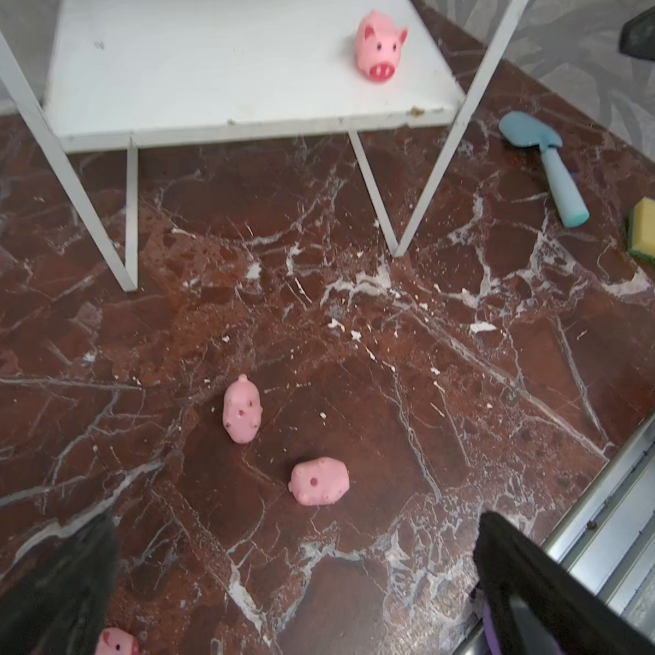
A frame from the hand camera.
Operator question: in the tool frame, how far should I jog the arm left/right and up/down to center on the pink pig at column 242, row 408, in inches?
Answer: Left by 1.6 in, down by 3.9 in
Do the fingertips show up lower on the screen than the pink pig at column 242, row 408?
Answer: Yes
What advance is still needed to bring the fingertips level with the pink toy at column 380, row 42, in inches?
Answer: Approximately 9.8 in
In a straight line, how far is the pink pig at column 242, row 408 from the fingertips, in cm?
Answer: Approximately 20.4 cm
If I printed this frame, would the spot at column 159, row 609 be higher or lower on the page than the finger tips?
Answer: Lower
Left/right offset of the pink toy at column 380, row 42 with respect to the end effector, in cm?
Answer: Right by 6.2 cm
